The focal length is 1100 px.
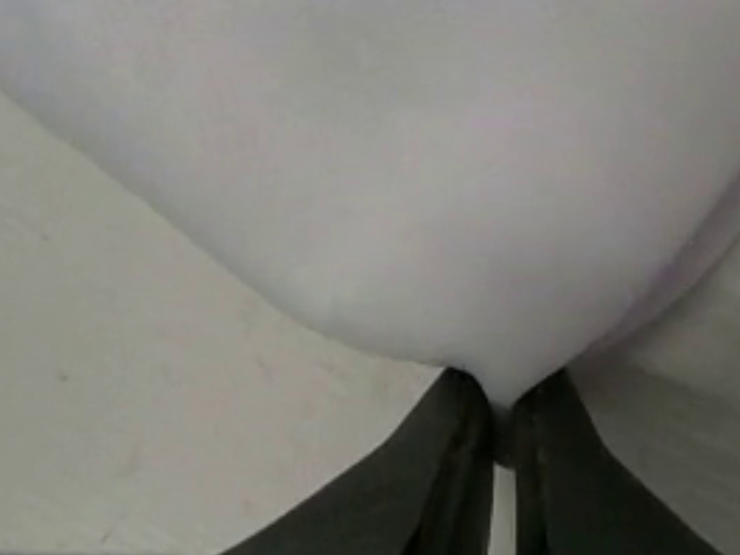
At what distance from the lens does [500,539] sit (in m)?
0.158

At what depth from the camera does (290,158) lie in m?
0.146

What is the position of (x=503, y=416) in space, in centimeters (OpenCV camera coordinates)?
(1.7, 1.8, 14.1)

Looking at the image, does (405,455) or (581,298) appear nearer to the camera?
(405,455)

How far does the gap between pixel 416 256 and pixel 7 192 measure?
8.6 cm

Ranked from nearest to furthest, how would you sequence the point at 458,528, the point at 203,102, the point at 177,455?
the point at 458,528 → the point at 203,102 → the point at 177,455

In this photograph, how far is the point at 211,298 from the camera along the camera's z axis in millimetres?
176

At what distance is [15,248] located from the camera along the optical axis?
0.197 m

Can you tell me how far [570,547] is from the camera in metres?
0.081

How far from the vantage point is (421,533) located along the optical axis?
8.6 cm

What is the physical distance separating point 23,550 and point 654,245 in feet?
0.478

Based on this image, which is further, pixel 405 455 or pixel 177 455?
pixel 177 455

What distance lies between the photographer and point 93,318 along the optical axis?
7.55 inches

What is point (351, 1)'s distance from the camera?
0.442 feet

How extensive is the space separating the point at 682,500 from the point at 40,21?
0.366 feet

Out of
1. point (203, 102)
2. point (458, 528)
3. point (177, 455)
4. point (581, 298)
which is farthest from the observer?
point (177, 455)

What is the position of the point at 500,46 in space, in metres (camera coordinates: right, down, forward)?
(0.015, -0.027, 0.126)

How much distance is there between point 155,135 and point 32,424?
0.244 feet

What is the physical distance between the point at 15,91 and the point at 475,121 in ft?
0.265

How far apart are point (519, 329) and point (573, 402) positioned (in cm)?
1.7

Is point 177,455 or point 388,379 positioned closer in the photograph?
point 388,379

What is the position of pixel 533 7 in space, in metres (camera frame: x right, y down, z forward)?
(0.019, -0.031, 0.123)

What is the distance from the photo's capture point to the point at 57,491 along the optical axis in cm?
20.9
